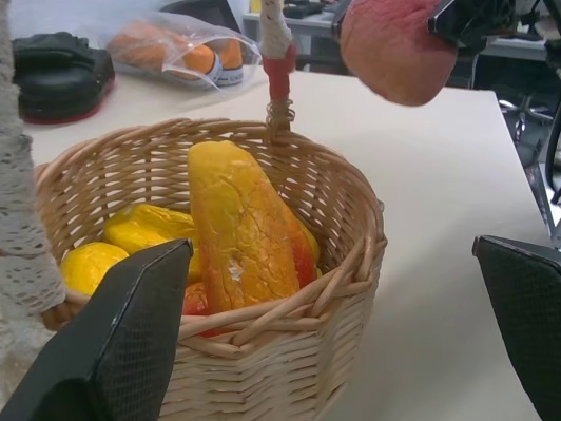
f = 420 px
In camera coordinates, the surface at (277,326) has a depth of 146 mm.
In camera coordinates, the surface at (250,346) has a depth of 142 mm.
In camera coordinates, the surface at (426,55) has a depth of 218 mm.
In camera coordinates, the surface at (65,104) has a depth of 536 mm.
In camera coordinates, the surface at (157,195) has a depth of 305 mm.
In camera coordinates, the surface at (559,268) has a depth of 71 mm.
The direct distance between the surface at (277,326) and the surface at (426,55) works out to 162 mm.
